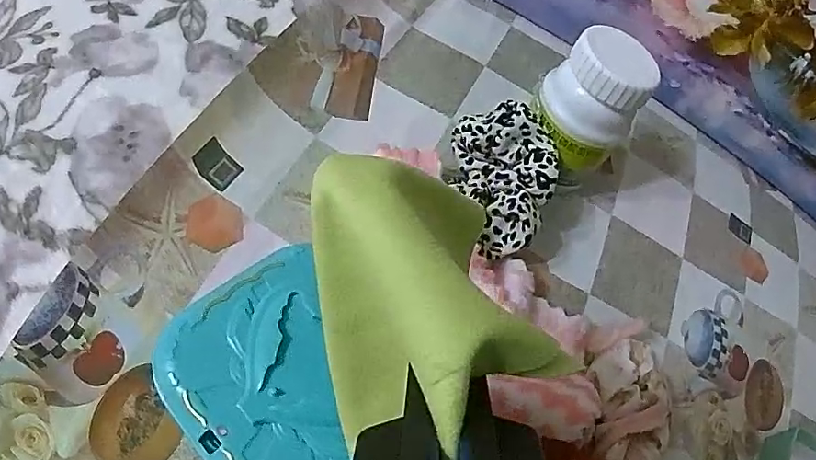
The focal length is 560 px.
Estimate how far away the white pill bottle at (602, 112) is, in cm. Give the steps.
True size ≈ 5.7 cm
Opposite edges: (552, 70), (629, 136)
Size in pixels = √((629 - 552)² + (136 - 70)²) = 101 px
Distance = focal length · true size / size in pixels = 560 · 5.7 / 101 = 31.6 cm
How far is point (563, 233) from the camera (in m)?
0.343
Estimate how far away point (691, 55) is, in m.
0.414
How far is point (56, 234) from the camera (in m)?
0.239
